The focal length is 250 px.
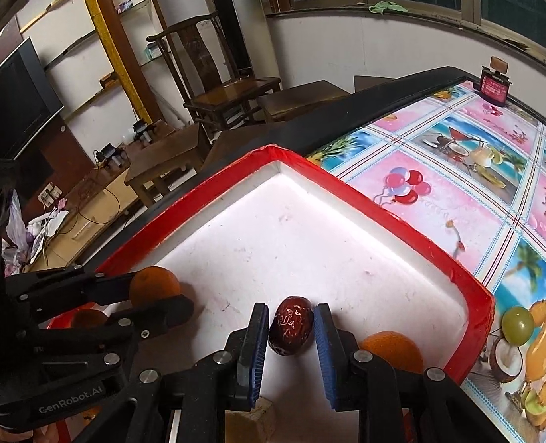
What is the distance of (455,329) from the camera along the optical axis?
0.104 metres

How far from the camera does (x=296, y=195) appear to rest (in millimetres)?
197

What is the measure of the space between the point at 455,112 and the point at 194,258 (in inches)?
14.53

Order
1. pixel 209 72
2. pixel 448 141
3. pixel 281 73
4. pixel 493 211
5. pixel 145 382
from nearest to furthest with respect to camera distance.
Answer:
pixel 145 382, pixel 493 211, pixel 448 141, pixel 209 72, pixel 281 73

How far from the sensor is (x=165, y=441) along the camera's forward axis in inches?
1.71

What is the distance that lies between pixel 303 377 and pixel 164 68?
1927mm

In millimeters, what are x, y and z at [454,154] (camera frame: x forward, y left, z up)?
(196, -184, 75)

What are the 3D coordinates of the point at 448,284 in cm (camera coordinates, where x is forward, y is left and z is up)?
(11.2, -10.1, -3.4)

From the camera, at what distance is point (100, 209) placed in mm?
1295

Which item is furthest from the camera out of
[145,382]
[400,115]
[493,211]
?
[400,115]

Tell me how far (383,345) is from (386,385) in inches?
1.50

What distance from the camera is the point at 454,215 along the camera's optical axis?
6.10 inches

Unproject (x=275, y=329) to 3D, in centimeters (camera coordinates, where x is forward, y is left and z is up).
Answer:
(11.3, -0.1, -5.3)

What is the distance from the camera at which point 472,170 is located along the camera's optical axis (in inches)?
7.05

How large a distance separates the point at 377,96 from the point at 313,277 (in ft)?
0.951

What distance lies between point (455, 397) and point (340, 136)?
9.86 inches

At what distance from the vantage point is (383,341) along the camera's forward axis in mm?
89

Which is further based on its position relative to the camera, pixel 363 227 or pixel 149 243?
pixel 149 243

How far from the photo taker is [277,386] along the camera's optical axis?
0.110m

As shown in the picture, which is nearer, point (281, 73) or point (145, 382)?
point (145, 382)

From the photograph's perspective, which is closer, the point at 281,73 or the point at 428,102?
the point at 428,102

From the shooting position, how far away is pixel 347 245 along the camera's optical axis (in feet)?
0.516

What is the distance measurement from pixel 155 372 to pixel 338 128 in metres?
0.268
